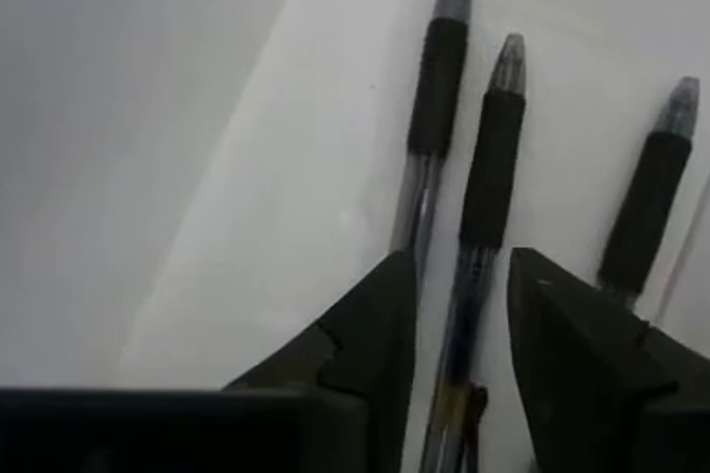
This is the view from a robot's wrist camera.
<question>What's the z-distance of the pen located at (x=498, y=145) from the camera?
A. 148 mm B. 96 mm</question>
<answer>A</answer>
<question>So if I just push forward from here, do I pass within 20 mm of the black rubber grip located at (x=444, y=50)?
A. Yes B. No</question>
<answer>B</answer>
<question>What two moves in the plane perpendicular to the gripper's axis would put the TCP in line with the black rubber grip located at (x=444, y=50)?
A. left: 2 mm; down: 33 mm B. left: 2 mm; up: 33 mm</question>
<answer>B</answer>
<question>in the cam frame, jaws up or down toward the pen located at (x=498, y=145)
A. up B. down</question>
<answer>A</answer>
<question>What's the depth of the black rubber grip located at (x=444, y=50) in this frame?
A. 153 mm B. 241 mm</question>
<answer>A</answer>
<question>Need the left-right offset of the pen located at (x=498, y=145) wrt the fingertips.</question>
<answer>Right: 11 mm</answer>
